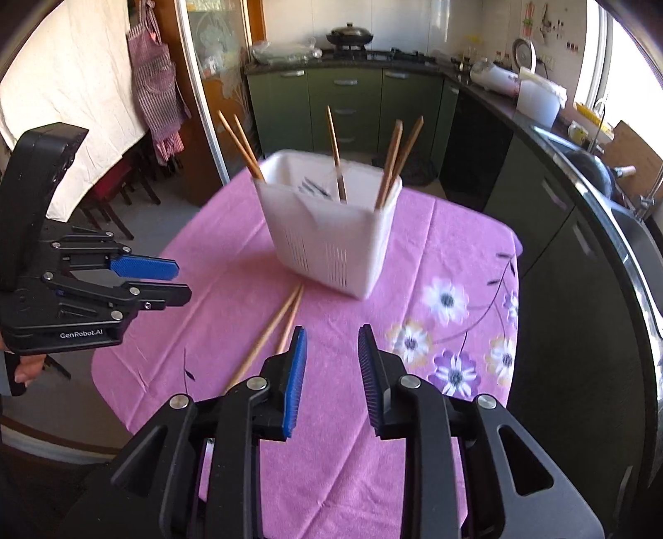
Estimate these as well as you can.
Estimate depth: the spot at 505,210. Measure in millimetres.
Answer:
784 mm
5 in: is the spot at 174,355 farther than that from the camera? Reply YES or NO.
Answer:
YES
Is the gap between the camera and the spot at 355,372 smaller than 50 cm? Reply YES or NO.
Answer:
YES
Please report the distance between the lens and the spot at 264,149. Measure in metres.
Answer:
1.776 m
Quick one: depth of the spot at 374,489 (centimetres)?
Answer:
19.9 cm
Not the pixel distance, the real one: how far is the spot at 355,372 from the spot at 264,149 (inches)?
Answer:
75.6 in
